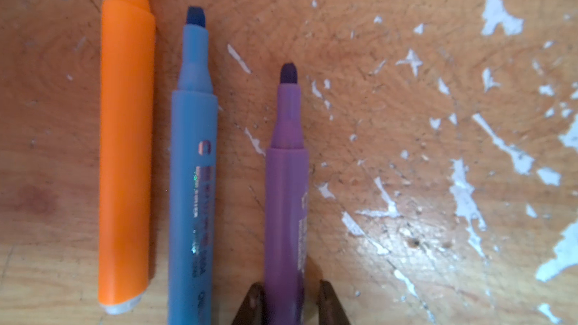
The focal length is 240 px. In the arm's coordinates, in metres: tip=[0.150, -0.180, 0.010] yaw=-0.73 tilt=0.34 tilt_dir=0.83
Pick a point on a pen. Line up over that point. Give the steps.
Pen: at (287, 155)
Where the gripper would land: (285, 297)
Offset right in the picture ~ 0.001 m
Offset up in the picture ~ 0.053 m
Picture right, in the arm's axes = (cos(yaw), sin(yaw)) = (cos(-0.73), sin(-0.73)) = (0.745, -0.667)
Picture up, in the arm's axes = (-sin(yaw), cos(yaw)) = (0.667, 0.745)
Move = offset right * picture right + offset up * picture up = 0.001 * (0.745, -0.667) + 0.053 * (0.667, 0.745) = (0.036, 0.039) m
Target = tip + move = (0.150, -0.180) + (0.036, 0.039) = (0.186, -0.141) m
Length of the move = sqrt(0.036**2 + 0.039**2) = 0.053 m
Already lined up (within 0.02 m)? 0.053 >= 0.02, so no
